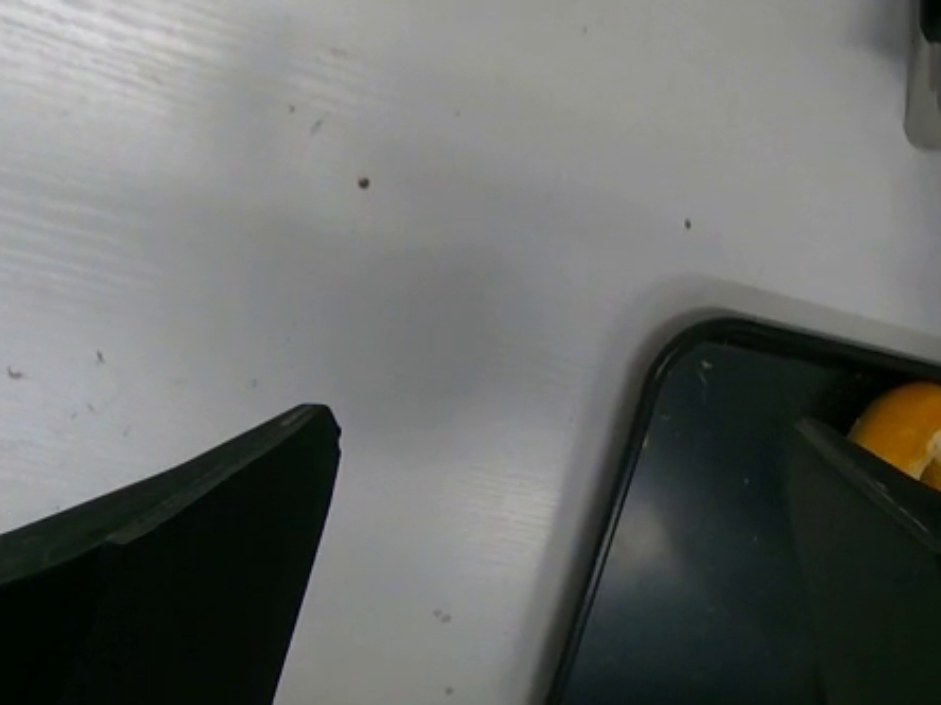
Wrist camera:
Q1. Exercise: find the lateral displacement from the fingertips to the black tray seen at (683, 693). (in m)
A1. Right 0.055 metres.

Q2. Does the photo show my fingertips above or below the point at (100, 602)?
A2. Above.

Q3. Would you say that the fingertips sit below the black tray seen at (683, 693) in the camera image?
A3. No.

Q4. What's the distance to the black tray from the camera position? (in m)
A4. About 0.425 metres.

